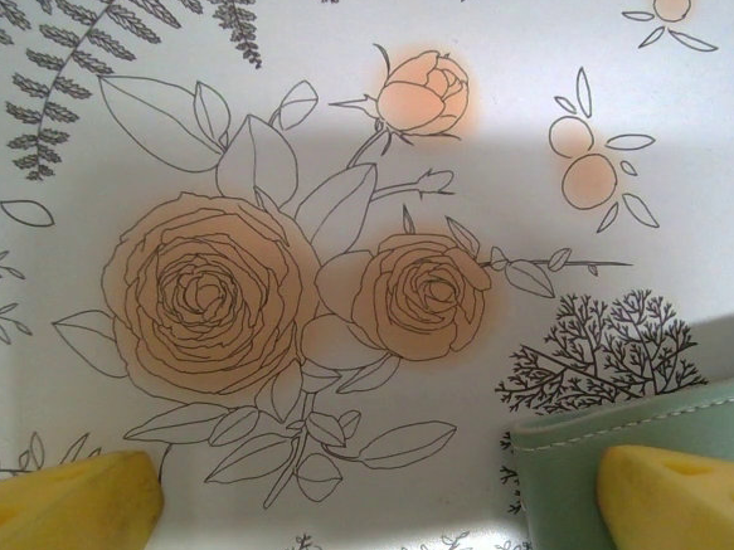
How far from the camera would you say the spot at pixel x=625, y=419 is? 9.1 cm.
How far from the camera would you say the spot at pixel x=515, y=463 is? 9.7 cm.
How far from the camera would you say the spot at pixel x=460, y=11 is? 9.8 cm.
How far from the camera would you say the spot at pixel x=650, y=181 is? 10.3 cm.
